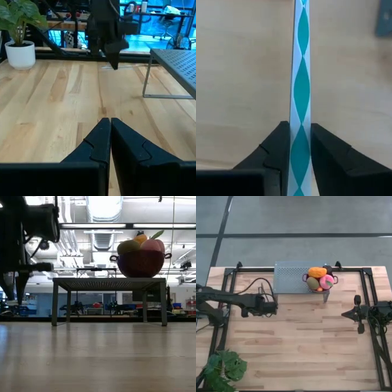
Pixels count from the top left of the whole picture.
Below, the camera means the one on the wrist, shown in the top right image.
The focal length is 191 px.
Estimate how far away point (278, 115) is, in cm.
16.1
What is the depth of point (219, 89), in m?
0.16
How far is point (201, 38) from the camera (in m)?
0.15
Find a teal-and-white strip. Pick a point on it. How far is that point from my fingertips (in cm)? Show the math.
Where the fingertips would meet: pixel (299, 130), depth ≈ 11.0 cm
Teal-and-white strip: pixel (301, 78), depth ≈ 10.3 cm
Forward = object depth - fingertip depth = 10.3 - 11.0 = -0.7 cm
Right of the fingertips ≈ 0.0 cm
Down from the fingertips ≈ -2.9 cm
Distance = √(forward² + right² + down²) = √((-0.7)² + 0.0² + (-2.9)²) = 3.0 cm
